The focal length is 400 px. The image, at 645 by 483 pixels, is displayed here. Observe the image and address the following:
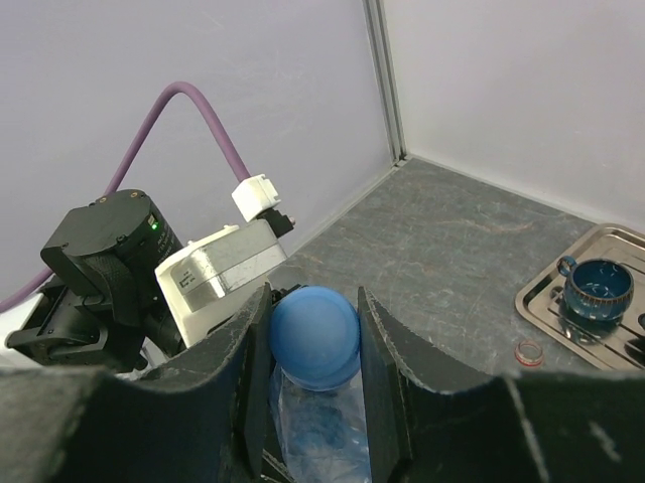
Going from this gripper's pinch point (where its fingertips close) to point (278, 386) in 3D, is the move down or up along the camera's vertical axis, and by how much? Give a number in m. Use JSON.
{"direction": "down", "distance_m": 0.053}

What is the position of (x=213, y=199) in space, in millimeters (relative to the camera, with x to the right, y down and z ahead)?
(-209, -83, 765)

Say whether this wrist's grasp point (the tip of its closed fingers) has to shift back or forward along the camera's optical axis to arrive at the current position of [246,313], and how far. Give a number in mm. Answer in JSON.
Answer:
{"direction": "back", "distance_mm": 33}

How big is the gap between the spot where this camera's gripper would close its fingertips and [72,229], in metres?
0.17

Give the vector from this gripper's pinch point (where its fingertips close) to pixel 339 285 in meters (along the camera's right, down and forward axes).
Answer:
(0.038, 0.064, 0.629)

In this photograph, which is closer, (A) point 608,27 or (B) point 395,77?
(A) point 608,27

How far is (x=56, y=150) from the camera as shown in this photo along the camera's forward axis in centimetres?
56.8

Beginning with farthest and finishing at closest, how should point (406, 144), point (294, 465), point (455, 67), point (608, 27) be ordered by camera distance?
1. point (406, 144)
2. point (455, 67)
3. point (608, 27)
4. point (294, 465)

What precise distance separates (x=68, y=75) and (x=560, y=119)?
2.531ft

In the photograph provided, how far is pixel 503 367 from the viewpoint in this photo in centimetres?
58.2

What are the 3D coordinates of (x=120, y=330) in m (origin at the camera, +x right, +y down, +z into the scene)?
(-0.140, 0.062, 0.273)

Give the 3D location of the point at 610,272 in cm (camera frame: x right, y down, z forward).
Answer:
(42.9, 4.4, 57.7)

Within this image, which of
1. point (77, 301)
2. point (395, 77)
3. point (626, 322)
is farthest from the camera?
point (395, 77)

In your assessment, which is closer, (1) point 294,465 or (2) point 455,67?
(1) point 294,465

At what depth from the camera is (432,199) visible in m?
0.87

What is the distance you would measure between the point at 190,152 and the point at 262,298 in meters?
0.63

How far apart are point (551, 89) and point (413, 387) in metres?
0.75

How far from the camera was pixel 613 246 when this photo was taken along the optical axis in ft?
2.18

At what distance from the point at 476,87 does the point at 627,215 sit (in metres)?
0.35

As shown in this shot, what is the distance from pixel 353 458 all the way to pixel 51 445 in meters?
0.19

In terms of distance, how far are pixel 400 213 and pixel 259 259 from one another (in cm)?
72.2

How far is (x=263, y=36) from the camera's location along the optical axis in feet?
2.27

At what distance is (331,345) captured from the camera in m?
0.13

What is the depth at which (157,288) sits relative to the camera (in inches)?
9.58

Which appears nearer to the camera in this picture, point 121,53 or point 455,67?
point 121,53

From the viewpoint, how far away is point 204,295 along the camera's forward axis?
0.17 m

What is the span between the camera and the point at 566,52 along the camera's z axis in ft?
1.96
